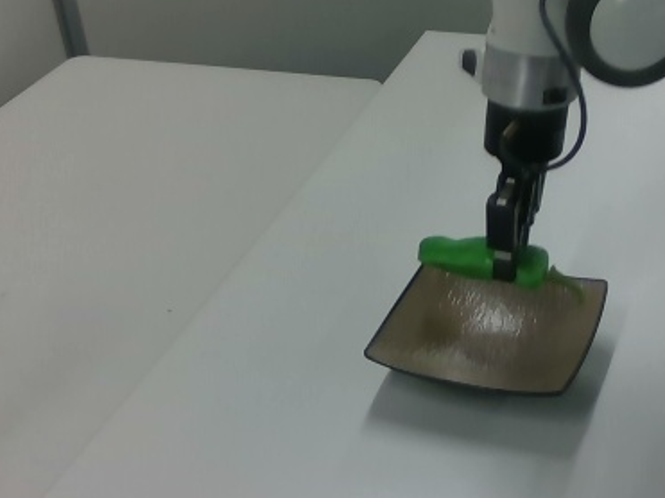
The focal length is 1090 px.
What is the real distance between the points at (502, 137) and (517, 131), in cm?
1.6
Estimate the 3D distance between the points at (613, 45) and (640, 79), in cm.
4.2
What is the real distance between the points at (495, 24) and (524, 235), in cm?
23.0
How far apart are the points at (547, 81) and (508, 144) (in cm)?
7.0
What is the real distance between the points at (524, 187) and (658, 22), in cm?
23.5
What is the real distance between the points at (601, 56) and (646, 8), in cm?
4.9
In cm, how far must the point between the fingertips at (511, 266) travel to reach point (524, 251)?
2.4
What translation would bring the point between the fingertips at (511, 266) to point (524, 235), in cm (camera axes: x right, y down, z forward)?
1.3, -3.1, 0.3
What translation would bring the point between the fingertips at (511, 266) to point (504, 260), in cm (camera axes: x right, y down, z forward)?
-1.2, -0.3, -4.0
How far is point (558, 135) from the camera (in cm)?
100.0
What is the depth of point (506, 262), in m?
1.060
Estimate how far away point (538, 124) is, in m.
0.983
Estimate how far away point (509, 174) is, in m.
1.011
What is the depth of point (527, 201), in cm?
103.3
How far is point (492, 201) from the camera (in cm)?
100.1
